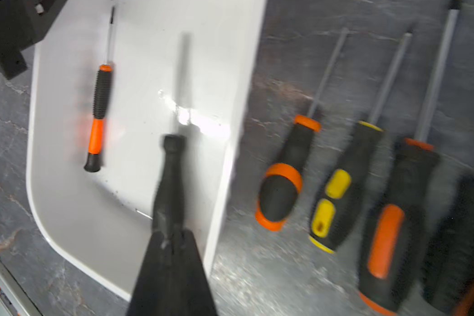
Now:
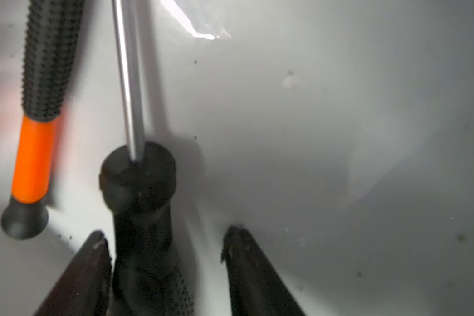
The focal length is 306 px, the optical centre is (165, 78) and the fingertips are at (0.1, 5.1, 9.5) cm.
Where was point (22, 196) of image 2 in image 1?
[92, 150]
